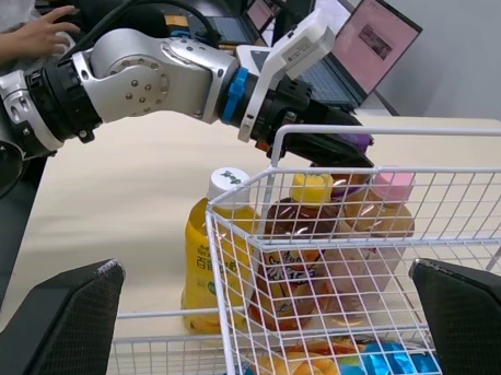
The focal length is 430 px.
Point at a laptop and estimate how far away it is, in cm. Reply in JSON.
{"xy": [375, 36], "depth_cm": 106.4}
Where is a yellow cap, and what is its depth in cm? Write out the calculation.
Position in the image: (310, 189)
Opposite edges: (290, 189), (331, 189)
Size in the image = 331 - 290 = 41 px
Real size ≈ 3.0 cm
Depth = focal length * real size / size in the image = 430 * 3.0 / 41 = 31.5 cm
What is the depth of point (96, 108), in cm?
33.8
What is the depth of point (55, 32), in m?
0.926
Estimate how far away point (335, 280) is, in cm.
34.5
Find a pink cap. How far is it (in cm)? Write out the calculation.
Position in the image: (393, 187)
Opposite edges: (372, 187), (412, 187)
Size in the image = 412 - 372 = 40 px
Real size ≈ 3.1 cm
Depth = focal length * real size / size in the image = 430 * 3.1 / 40 = 33.3 cm
